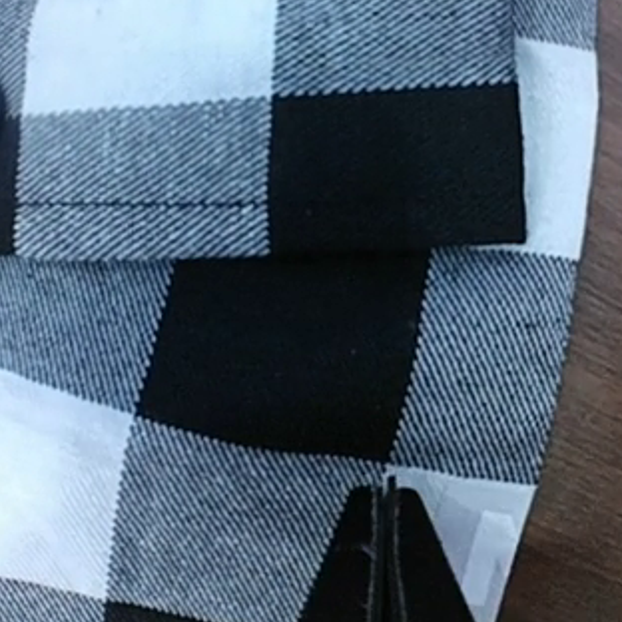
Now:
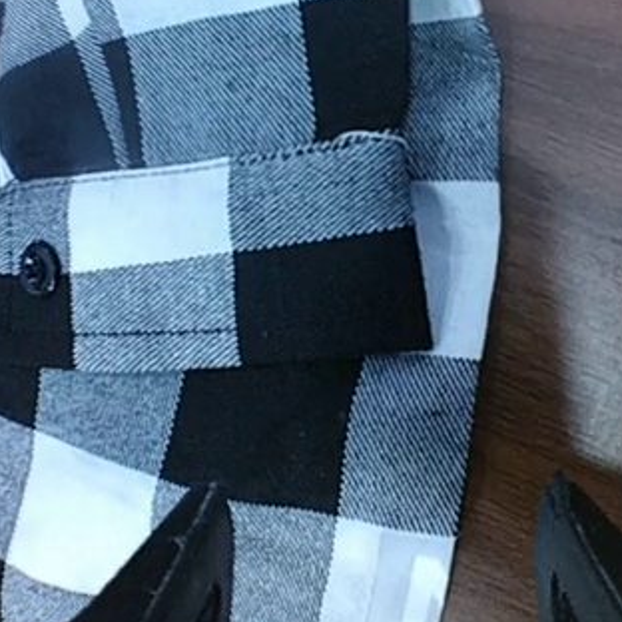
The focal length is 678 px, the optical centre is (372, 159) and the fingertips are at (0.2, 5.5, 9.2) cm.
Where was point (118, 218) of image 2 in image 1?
[105, 42]
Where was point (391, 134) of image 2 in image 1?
out of view
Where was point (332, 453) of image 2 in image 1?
[393, 378]
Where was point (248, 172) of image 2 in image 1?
out of view
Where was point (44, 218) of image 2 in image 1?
out of view
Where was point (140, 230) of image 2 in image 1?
[136, 60]
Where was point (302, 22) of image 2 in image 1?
out of view
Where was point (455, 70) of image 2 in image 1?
out of view
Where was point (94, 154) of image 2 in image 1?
out of view
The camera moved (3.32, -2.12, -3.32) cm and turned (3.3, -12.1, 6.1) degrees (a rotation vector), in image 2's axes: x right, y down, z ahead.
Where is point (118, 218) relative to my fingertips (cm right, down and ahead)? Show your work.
Same point in image 1: (105, 42)
Lens distortion: large, but it has little effect on this depth
Without the rotation = (105, 42) rotated by (-3.3, 12.1, -6.1) degrees = (253, 107)
Shift in x = 253 − 118 = 135 px
Pixels from centre = 253 − 372 = -119 px
Depth = (focal length × move right − pixels from centre × move ahead) / shift = (678 × 3.32 − (-119) × (-3.32)) / 135 = (2250.96 − 395.08) / 135 = 1855.88 / 135 = 13.7 cm
Right of the camera ≈ -5.4 cm
Down from the camera ≈ 1.3 cm
Offset = (right, down, depth) − fingertips = (-5.4, 1.3, 13.7) − (0.2, 5.5, 9.2) = (-5.6, -4.2, 4.5) cm
Would closing now pinch that exact spot? no
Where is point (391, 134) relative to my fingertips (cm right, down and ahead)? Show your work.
Same point in image 1: out of view, so can't triangulate
Estimated depth ≈ 12.6 cm
Right of the camera = (x − centre x) × depth / focal length = (391 − 372) × 12.6 / 678 = 0.4 cm
Down from the camera = (y − centre y) × depth / focal length = (134 − 159) × 12.6 / 678 = -0.5 cm
Offset = (right, down, depth) − fingertips = (0.4, -0.5, 12.6) − (0.2, 5.5, 9.2) = (0.2, -6.0, 3.4) cm
Would closing now pinch that exact spot? no
